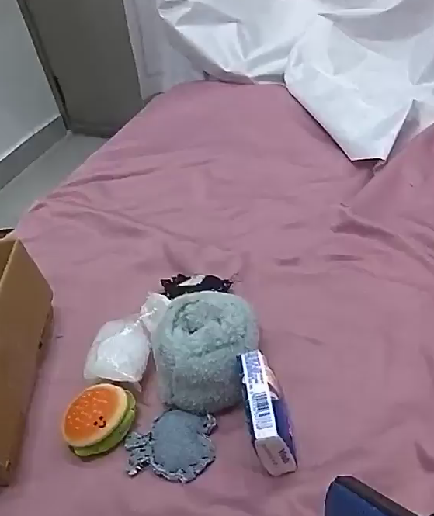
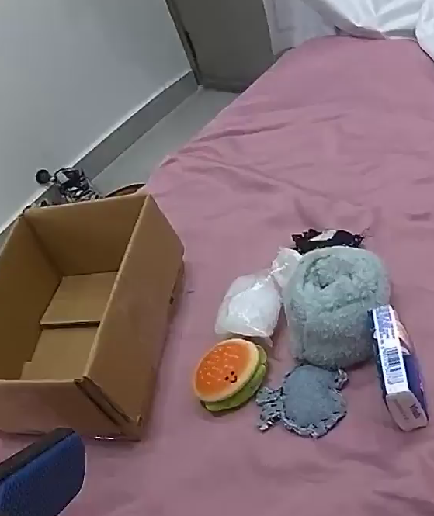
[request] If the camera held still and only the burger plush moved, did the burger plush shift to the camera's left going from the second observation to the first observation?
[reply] Yes
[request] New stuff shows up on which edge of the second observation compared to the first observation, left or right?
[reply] Left
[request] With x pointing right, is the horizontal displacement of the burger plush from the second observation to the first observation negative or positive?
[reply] Negative
